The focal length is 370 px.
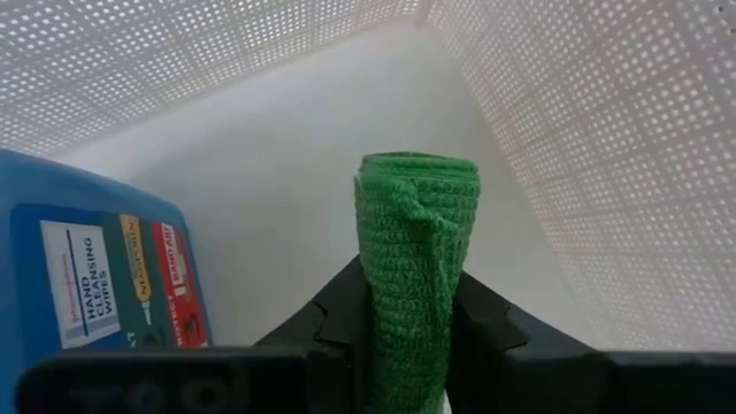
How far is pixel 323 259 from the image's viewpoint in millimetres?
208

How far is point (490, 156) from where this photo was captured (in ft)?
0.741

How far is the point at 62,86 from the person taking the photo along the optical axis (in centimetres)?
15.6

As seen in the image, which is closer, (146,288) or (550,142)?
(146,288)

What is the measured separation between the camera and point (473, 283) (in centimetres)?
8.5

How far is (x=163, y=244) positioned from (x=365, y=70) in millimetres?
148

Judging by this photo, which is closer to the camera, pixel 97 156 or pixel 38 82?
pixel 38 82

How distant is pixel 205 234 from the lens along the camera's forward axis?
0.662ft

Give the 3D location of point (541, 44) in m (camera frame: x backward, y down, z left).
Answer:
(-0.166, -0.075, -0.077)

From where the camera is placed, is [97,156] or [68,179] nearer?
[68,179]

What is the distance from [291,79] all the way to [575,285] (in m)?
0.205

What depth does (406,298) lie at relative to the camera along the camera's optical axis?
0.254 feet

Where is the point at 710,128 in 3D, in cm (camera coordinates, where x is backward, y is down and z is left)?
(-12.1, -2.7, -11.1)

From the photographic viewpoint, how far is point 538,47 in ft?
0.552

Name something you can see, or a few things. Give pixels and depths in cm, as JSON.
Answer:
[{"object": "green bar", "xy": [415, 270], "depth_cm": 7.7}]

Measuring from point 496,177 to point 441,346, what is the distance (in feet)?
0.547

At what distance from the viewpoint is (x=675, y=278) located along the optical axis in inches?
6.10

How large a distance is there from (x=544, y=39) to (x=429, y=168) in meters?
0.125
